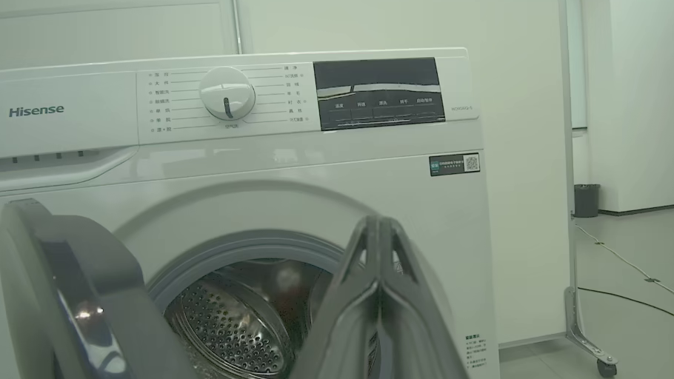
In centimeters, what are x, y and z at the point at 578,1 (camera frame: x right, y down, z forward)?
(195.8, -153.9, 266.9)

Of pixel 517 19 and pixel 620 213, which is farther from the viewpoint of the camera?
pixel 620 213

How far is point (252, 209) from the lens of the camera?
1.334 feet

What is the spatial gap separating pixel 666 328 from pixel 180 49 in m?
1.720

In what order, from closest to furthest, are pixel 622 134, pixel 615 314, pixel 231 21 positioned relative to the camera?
pixel 231 21 < pixel 615 314 < pixel 622 134

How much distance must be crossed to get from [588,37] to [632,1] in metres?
0.373

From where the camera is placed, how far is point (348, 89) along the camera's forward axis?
341 mm

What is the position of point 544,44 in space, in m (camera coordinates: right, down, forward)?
(0.601, -0.424, 0.978)

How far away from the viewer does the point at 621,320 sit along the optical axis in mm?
1180

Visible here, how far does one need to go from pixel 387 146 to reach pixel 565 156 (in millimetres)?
932

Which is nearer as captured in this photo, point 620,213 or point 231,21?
point 231,21

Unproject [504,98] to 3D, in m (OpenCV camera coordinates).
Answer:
(0.479, -0.263, 0.983)

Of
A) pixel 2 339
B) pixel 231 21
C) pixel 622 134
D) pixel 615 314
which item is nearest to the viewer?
pixel 2 339

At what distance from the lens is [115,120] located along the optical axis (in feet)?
1.220

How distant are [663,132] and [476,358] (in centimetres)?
322.3

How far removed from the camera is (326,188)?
38.6cm

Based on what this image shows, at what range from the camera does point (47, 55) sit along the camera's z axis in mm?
869

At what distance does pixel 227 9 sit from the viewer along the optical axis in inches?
34.64

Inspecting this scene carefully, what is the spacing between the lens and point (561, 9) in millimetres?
970

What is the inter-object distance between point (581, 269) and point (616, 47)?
1865 millimetres

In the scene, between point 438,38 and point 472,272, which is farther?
point 438,38

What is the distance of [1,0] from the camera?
862mm

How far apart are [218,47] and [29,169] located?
59.9cm
